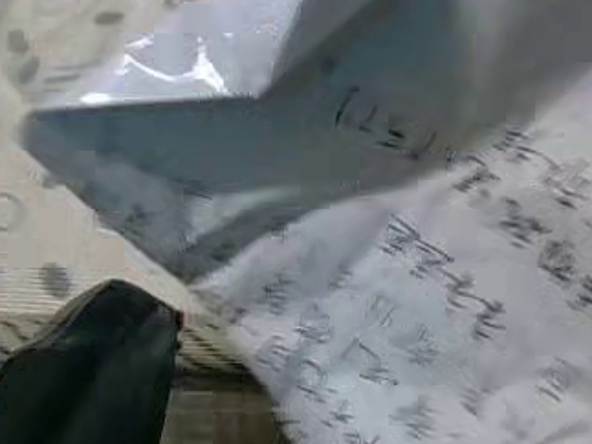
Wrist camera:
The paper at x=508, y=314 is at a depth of 8 cm.
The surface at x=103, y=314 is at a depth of 9 cm.
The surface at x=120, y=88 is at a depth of 9 cm.
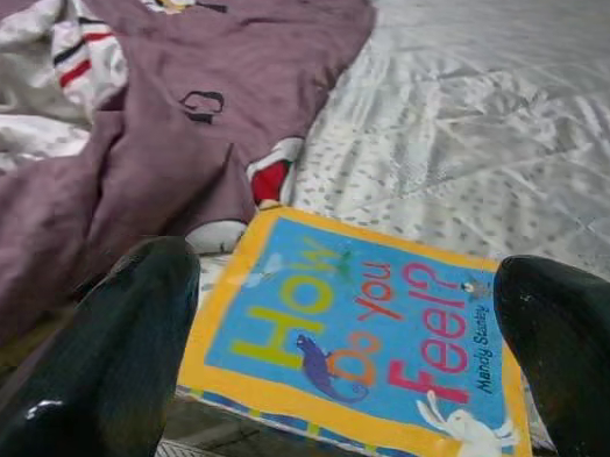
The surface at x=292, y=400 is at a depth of 24 cm.
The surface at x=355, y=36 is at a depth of 67 cm.
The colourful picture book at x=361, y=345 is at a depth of 27 cm.
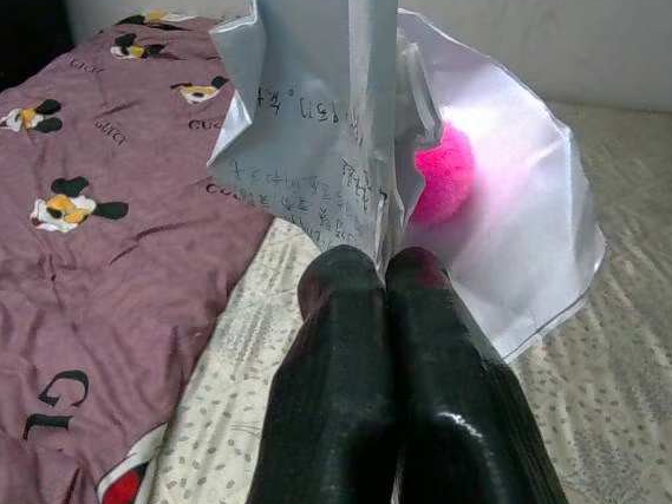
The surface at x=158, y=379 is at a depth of 45 cm.
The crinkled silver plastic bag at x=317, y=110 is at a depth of 12 cm.
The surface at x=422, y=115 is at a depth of 11 cm.
